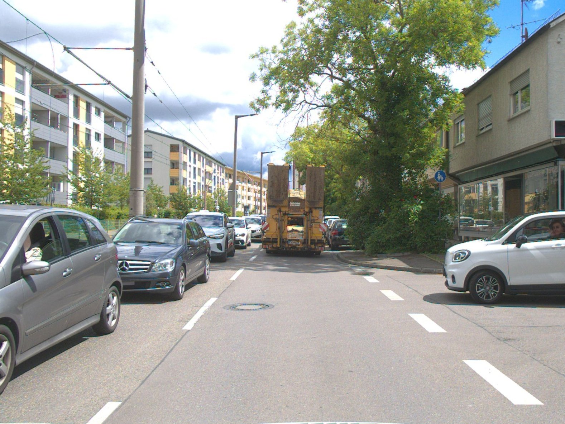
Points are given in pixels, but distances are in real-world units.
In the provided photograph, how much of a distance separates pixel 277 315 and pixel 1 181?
1369 inches

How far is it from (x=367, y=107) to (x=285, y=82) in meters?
3.83

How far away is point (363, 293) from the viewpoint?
11.7m

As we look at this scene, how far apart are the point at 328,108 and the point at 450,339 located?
20.0 m

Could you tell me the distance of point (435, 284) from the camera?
13128mm

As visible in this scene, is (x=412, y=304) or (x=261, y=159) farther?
(x=261, y=159)

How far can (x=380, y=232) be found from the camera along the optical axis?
865 inches

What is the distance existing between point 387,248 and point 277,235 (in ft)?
14.2

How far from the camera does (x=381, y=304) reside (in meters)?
10.3

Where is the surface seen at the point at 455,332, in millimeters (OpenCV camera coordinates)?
(2317, 1536, 7667)

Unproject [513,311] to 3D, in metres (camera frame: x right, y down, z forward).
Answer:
(3.78, 1.56, 9.28)

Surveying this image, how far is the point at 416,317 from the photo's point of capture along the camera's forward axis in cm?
880

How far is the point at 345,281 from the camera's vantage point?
14.1m

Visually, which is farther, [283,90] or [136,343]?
[283,90]

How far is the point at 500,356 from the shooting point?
6331mm

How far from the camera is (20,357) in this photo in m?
5.31

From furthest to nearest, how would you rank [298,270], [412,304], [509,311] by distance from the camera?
[298,270], [412,304], [509,311]

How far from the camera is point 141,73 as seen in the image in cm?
2067

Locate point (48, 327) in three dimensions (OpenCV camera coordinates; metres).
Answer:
(-2.31, 1.09, 5.85)

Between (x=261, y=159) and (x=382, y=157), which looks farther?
(x=261, y=159)

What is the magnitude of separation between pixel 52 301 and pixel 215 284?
758 centimetres

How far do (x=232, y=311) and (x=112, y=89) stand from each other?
13348 mm

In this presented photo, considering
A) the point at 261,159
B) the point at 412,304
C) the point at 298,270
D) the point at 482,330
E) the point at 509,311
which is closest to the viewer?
the point at 482,330
